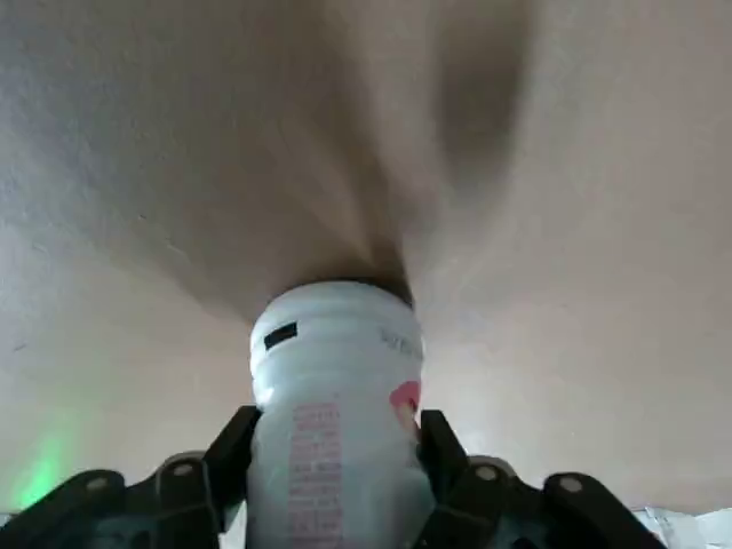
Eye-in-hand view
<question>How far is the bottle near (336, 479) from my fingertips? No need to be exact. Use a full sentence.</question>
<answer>The distance separating the bottle near (336, 479) from the fingertips is 5 centimeters.</answer>
